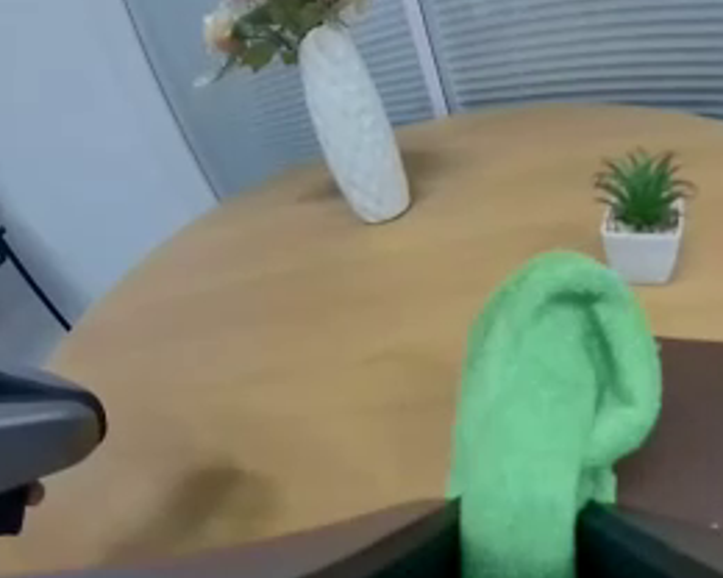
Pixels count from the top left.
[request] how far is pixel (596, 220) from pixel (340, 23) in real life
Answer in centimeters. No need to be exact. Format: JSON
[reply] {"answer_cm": 30}
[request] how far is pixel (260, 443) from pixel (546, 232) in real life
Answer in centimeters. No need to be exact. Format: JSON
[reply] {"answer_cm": 27}
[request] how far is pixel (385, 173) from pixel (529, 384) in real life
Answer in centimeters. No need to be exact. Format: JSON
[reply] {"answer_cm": 37}
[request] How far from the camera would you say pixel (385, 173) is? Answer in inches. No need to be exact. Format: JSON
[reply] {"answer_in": 17}
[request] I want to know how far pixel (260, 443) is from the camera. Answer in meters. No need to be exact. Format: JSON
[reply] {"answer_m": 0.28}
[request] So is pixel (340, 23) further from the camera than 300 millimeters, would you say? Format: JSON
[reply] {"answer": true}
